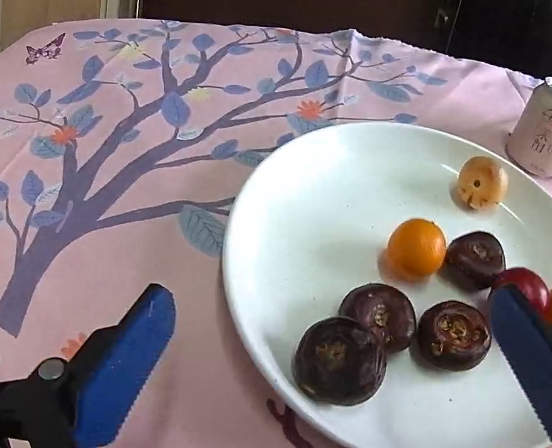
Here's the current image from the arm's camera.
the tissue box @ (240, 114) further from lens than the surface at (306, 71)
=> not found
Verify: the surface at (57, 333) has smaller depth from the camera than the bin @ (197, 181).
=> bin not found
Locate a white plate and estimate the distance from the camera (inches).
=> (312, 182), 10.4 inches
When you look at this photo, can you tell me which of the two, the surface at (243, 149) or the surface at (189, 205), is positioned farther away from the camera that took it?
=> the surface at (243, 149)
